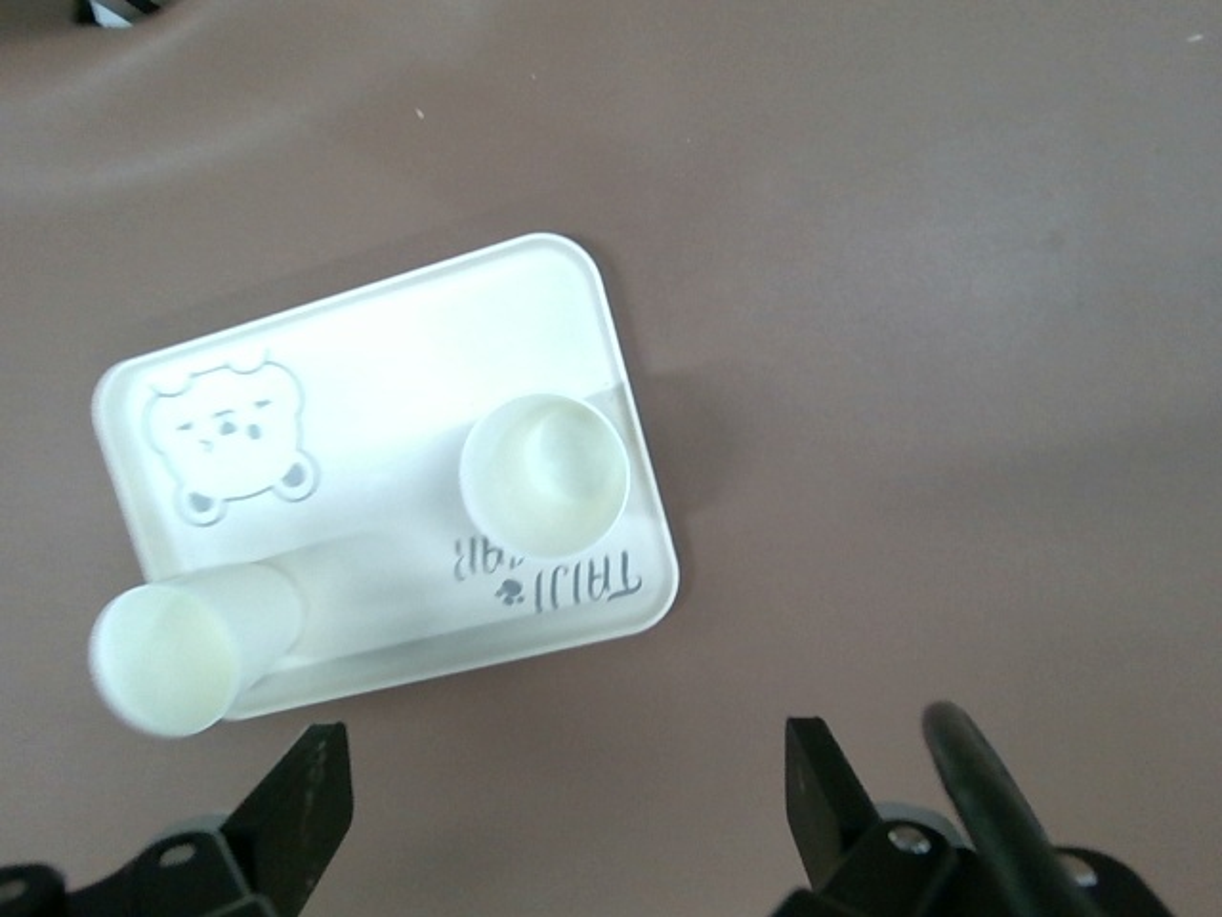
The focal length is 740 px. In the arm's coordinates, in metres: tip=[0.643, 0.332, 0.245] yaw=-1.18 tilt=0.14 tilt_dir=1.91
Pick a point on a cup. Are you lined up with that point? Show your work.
Cup: pixel (180, 644)
Where the gripper would land: (655, 522)
Gap right in the image ≈ -0.228 m
Gap up in the image ≈ -0.050 m
Image right, in the arm's axes = (cos(yaw), sin(yaw)) = (cos(-1.18), sin(-1.18)) = (0.381, -0.925)
Image up, in the arm's axes = (-sin(yaw), cos(yaw)) = (0.925, 0.381)
Move = gap right × image right + gap up × image up = -0.228 × (0.381, -0.925) + (-0.050) × (0.925, 0.381) = (-0.133, 0.192) m
Target = tip + move = (0.643, 0.332) + (-0.133, 0.192) = (0.510, 0.524) m
Distance to move = √((-0.133)² + 0.192²) = 0.234 m
Lined up (within 0.02 m)? 0.234 ≥ 0.02, so no
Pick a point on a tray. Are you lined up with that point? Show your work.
Tray: pixel (291, 440)
Where the gripper would land: (655, 522)
Gap right in the image ≈ -0.211 m
Gap up in the image ≈ 0.045 m
Image right, in the arm's axes = (cos(yaw), sin(yaw)) = (cos(-1.18), sin(-1.18)) = (0.381, -0.925)
Image up, in the arm's axes = (-sin(yaw), cos(yaw)) = (0.925, 0.381)
Move = gap right × image right + gap up × image up = -0.211 × (0.381, -0.925) + 0.045 × (0.925, 0.381) = (-0.039, 0.212) m
Target = tip + move = (0.643, 0.332) + (-0.039, 0.212) = (0.604, 0.544) m
Distance to move = √((-0.039)² + 0.212²) = 0.216 m
Lined up (within 0.02 m)? 0.216 ≥ 0.02, so no
